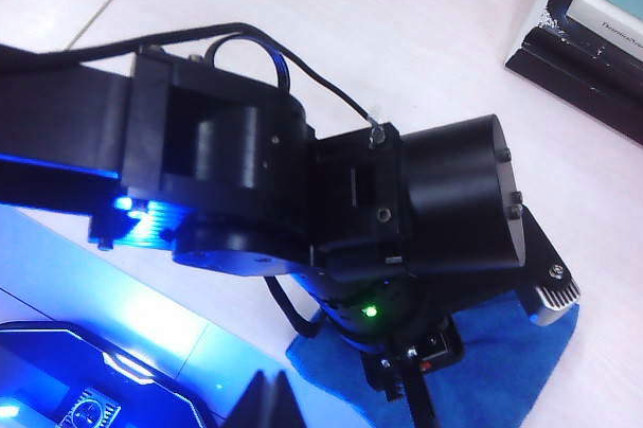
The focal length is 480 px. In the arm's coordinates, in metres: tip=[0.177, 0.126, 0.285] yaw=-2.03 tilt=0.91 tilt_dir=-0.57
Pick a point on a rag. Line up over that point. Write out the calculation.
Rag: pixel (511, 355)
Going straight down, the gripper lands at: (254, 369)
Offset right in the picture ≈ 0.177 m
Offset up in the picture ≈ 0.013 m
Picture right, in the arm's axes = (cos(yaw), sin(yaw)) = (cos(-2.03), sin(-2.03)) = (-0.443, -0.896)
Picture up, in the arm's axes = (-sin(yaw), cos(yaw)) = (0.896, -0.443)
Move = offset right · picture right + offset up · picture up = 0.177 · (-0.443, -0.896) + 0.013 · (0.896, -0.443) = (-0.067, -0.164) m
Goal = tip + move = (0.177, 0.126) + (-0.067, -0.164) = (0.110, -0.038) m
Length of the move = √((-0.067)² + (-0.164)²) = 0.177 m
Lined up before moving (within 0.02 m)? 0.177 ≥ 0.02, so no
